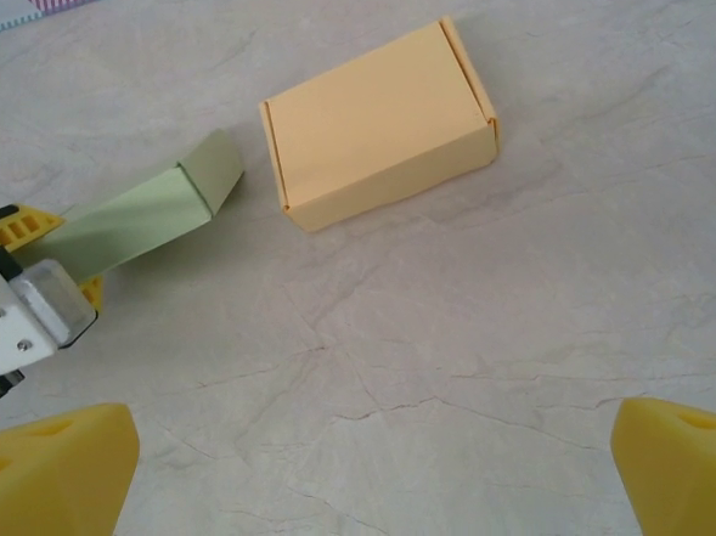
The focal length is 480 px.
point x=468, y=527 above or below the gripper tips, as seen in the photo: below
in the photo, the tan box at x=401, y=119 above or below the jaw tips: above
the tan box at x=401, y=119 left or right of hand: right
